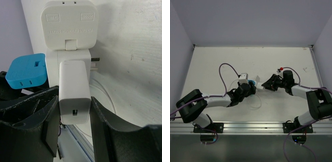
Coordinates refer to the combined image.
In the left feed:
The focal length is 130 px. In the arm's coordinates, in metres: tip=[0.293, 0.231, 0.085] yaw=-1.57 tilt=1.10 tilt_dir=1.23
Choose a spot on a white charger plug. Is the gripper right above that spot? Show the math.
White charger plug: at (74, 91)
Spot straight below the gripper: (125, 81)
Error right in the image ~ 0.011 m (measured parallel to the ground, though from here the point appears left of the landing spot)
Error up in the image ~ 0.019 m (measured parallel to the ground, though from here the point appears below the landing spot)
Image right, in the arm's axes = (cos(yaw), sin(yaw)) = (cos(-1.57), sin(-1.57)) = (0.001, -1.000)
Image up, in the arm's axes = (-sin(yaw), cos(yaw)) = (1.000, 0.001)
Move = error right * image right + error up * image up = 0.011 * (0.001, -1.000) + 0.019 * (1.000, 0.001) = (0.019, -0.011) m
New position = tip + move = (0.293, 0.231) + (0.019, -0.011) = (0.312, 0.220) m
Length of the move = sqrt(0.019**2 + (-0.011)**2) = 0.022 m
Lined up (within 0.02 m)? 0.022 >= 0.02, so no
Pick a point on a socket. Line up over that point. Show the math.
Socket: at (67, 55)
Spot straight below the gripper: (125, 81)
Error right in the image ~ -0.040 m
Error up in the image ~ 0.035 m
Image right, in the arm's axes = (cos(yaw), sin(yaw)) = (cos(-1.57), sin(-1.57)) = (0.001, -1.000)
Image up, in the arm's axes = (-sin(yaw), cos(yaw)) = (1.000, 0.001)
Move = error right * image right + error up * image up = -0.040 * (0.001, -1.000) + 0.035 * (1.000, 0.001) = (0.035, 0.040) m
New position = tip + move = (0.293, 0.231) + (0.035, 0.040) = (0.328, 0.271) m
Length of the move = sqrt(0.035**2 + 0.040**2) = 0.053 m
Lined up before the move (within 0.02 m)? 0.053 >= 0.02, so no
